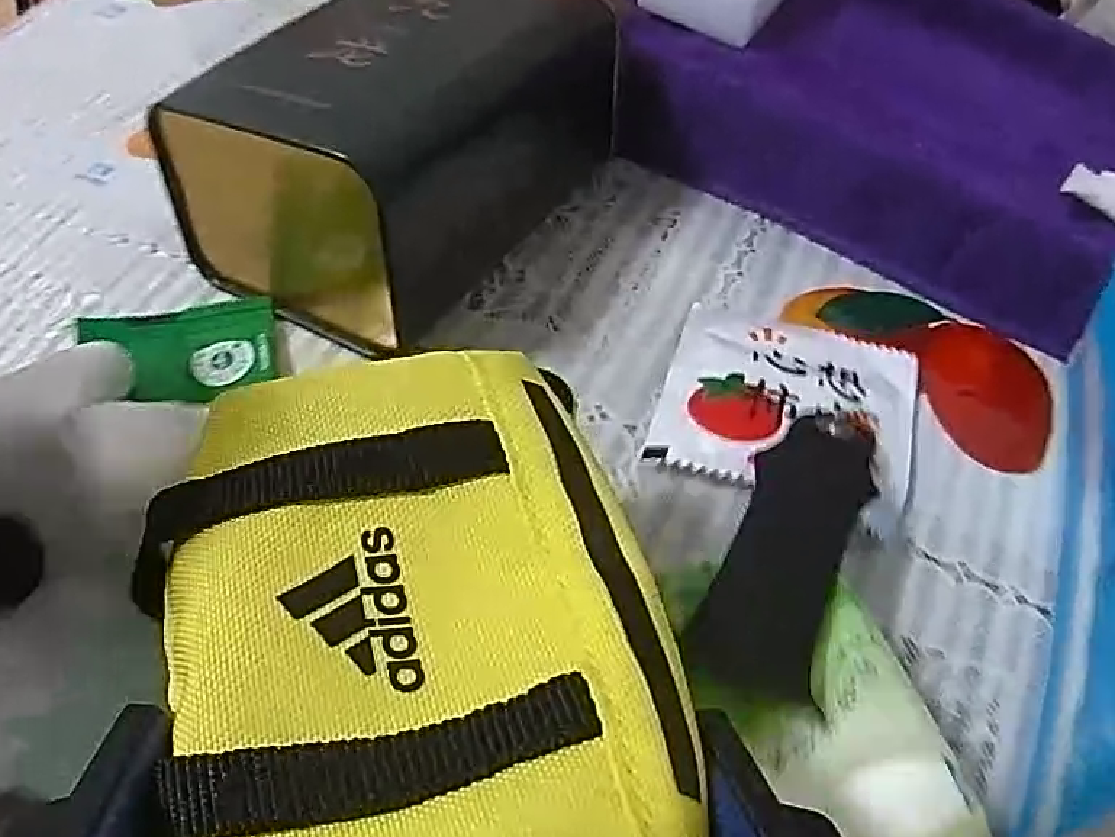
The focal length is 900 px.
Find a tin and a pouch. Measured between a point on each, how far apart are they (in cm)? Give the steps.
Tin: at (390, 144), depth ≈ 18.3 cm
Pouch: at (429, 689), depth ≈ 10.8 cm
Gap across the image ≈ 10.0 cm
Depth gap = 18.3 − 10.8 = 7.5 cm
Total distance = √(gap across the image² + depth gap²) = √(10.0² + 7.5²) = 12.5 cm
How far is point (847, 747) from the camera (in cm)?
12.8
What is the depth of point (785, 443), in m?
0.184
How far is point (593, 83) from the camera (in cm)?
23.3
